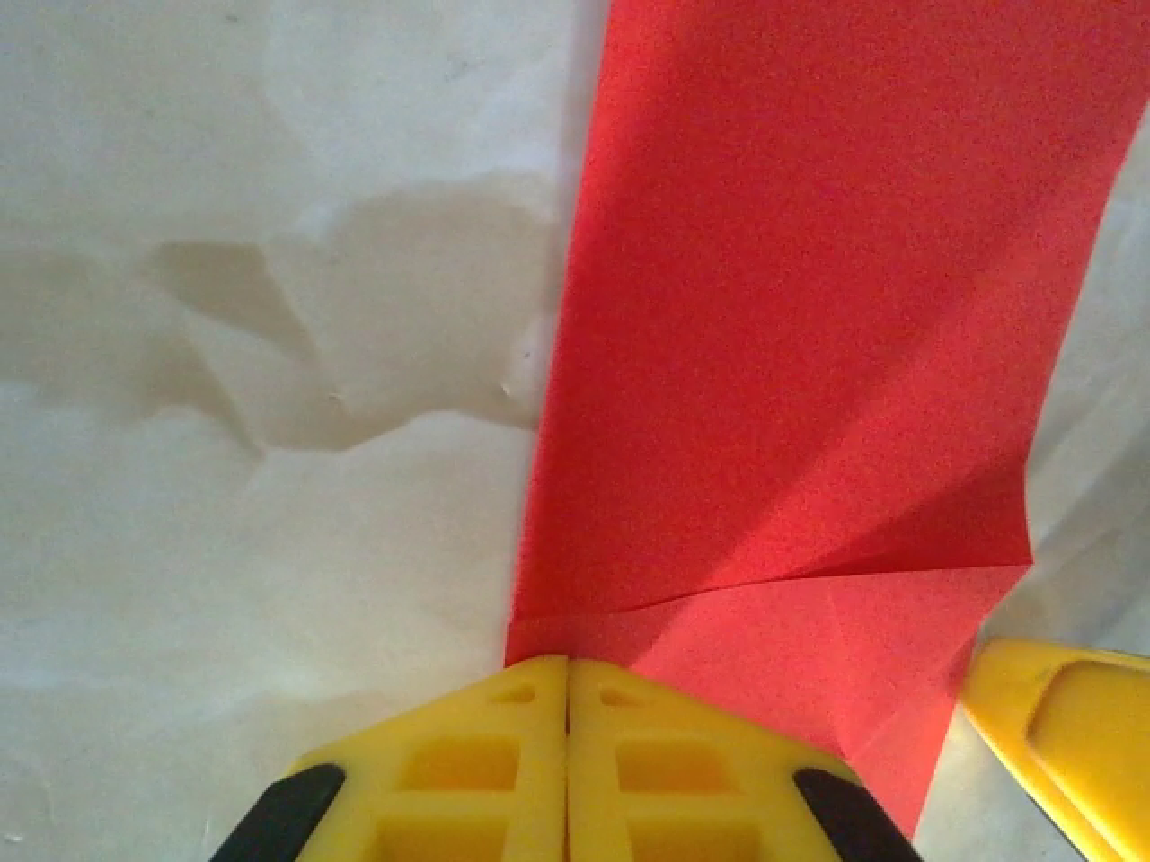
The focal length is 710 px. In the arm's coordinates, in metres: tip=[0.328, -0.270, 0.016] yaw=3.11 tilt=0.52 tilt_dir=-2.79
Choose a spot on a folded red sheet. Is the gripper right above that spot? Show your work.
Folded red sheet: at (809, 324)
Going straight down, the gripper lands at: (563, 688)
Offset right in the image ≈ 0.036 m
Offset up in the image ≈ 0.048 m
Image right, in the arm's axes = (cos(yaw), sin(yaw)) = (cos(3.11), sin(3.11)) = (-1.000, 0.032)
Image up, in the arm's axes = (-sin(yaw), cos(yaw)) = (-0.032, -1.000)
Move = offset right · image right + offset up · image up = 0.036 · (-1.000, 0.032) + 0.048 · (-0.032, -1.000) = (-0.038, -0.047) m
Goal = tip + move = (0.328, -0.270) + (-0.038, -0.047) = (0.290, -0.317) m
Distance to move = √((-0.038)² + (-0.047)²) = 0.060 m
Lined up (within 0.02 m)? 0.060 ≥ 0.02, so no
